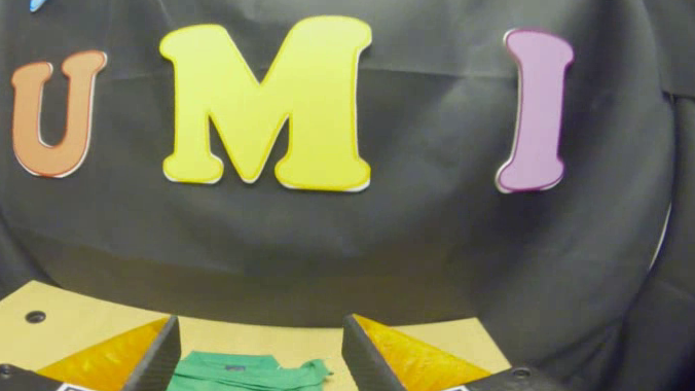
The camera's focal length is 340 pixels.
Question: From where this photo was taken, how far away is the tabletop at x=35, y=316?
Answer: 42.9 cm

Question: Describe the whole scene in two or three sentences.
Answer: A gripper with two dark-edged, orange-yellow fingers reaches over a light wood-coloured surface where a green piece of clothing lies. Behind it hangs a black cloth backdrop decorated with large letters: an orange U, a yellow M and a purple I.

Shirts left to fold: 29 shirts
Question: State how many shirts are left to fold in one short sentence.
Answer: There are 29 shirts left to fold.

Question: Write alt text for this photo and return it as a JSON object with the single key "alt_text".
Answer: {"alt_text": "Gripper fingers above a green garment on a light wood-coloured surface, with colourful letters U, M and I on a black cloth backdrop."}

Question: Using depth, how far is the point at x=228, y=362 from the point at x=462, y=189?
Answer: 52.7 cm

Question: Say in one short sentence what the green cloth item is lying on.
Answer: The green cloth item is lying on a light wood-coloured surface.

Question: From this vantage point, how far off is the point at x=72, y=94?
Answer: 45.3 cm

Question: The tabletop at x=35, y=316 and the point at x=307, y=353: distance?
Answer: 61.0 cm

